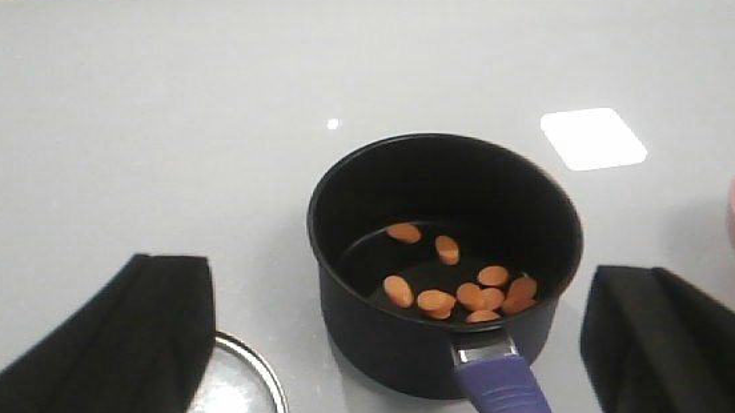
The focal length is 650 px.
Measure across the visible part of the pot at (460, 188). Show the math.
Real span ≈ 13.9 cm
Edge pixels: (326, 321), (552, 316)
Apparent span = √((552 - 326)² + (321 - 316)²) = 226 px
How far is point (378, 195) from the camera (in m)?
0.482
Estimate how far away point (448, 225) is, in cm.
50.4
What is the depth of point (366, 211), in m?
0.483
